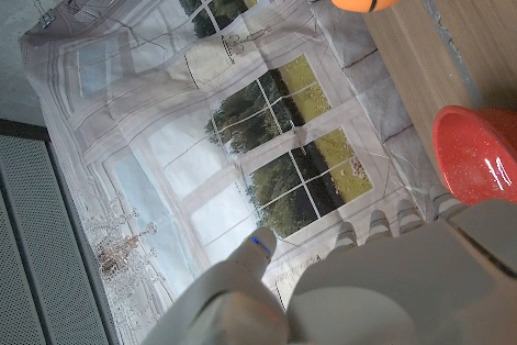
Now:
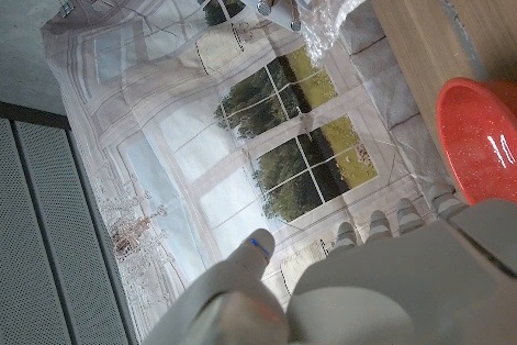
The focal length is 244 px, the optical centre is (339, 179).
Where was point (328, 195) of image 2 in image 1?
[324, 209]
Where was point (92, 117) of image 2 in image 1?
[75, 132]
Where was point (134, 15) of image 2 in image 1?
[119, 26]
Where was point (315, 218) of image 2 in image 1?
[311, 233]
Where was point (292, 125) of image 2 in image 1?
[285, 139]
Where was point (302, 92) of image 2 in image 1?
[295, 106]
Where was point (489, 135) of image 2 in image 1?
[484, 157]
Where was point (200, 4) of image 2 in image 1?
[188, 16]
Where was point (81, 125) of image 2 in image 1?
[64, 141]
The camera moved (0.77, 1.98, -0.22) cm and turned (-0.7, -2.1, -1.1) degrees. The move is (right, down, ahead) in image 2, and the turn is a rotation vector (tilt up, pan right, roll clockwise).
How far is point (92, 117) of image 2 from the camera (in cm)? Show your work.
In image 1: (75, 132)
Lens distortion: small
Without the rotation = (75, 132) rotated by (0.7, 2.1, 1.1) degrees = (94, 126)
Shift in y = 126 - 117 = 9 px, too small to triangulate
Depth by eye ≈ 62.1 cm
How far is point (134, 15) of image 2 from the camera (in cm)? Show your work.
In image 1: (119, 26)
Lens distortion: small, but non-square pixels can throw off triangulation
Depth by eye ≈ 69.9 cm
